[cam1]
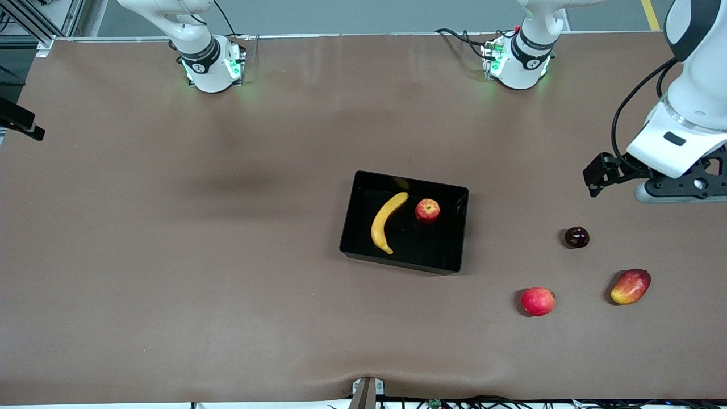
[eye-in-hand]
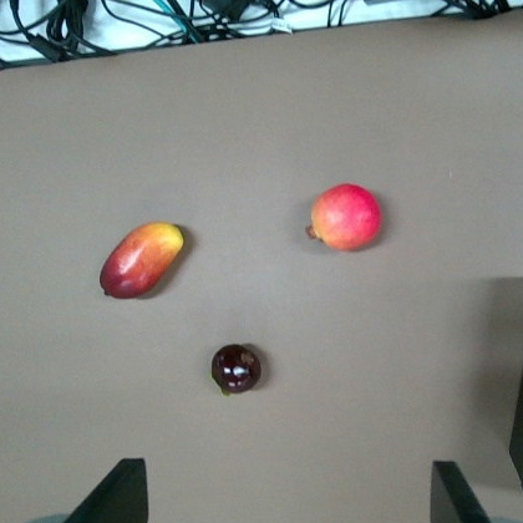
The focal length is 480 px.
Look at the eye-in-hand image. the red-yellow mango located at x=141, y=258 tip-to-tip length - 120 mm
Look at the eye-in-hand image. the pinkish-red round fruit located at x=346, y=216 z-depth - 528 mm
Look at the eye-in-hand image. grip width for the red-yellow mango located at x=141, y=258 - 64 mm
